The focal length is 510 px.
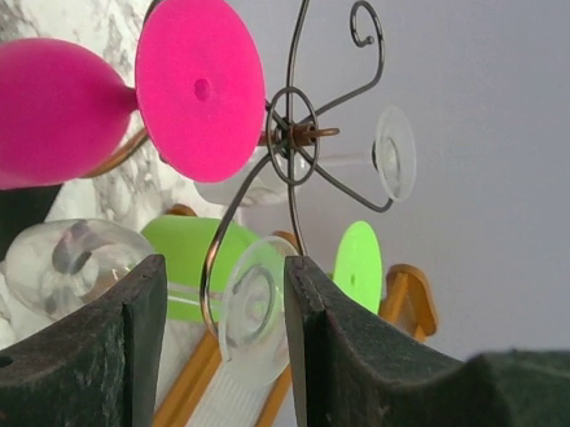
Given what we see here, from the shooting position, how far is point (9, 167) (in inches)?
9.35

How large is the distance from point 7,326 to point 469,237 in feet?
1.690

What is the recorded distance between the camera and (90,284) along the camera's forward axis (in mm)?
272

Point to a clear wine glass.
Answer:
(68, 263)

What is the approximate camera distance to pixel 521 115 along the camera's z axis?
0.569 m

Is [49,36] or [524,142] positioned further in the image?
[524,142]

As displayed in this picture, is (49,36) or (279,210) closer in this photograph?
(49,36)

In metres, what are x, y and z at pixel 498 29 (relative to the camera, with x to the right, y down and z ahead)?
(0.230, -0.200, 0.560)

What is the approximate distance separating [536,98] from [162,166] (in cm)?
43.7

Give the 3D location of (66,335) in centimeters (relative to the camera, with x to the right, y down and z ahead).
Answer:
(-3.7, 2.1, 8.5)

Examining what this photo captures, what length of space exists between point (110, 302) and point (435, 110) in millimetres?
572

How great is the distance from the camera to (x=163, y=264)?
0.138 m

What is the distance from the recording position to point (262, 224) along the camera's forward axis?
776 millimetres

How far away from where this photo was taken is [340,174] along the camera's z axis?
27.36 inches

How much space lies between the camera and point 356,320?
0.314 ft

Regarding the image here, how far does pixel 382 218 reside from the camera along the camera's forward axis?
0.677m

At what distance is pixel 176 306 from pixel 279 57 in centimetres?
45.1

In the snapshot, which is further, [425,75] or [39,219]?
[425,75]
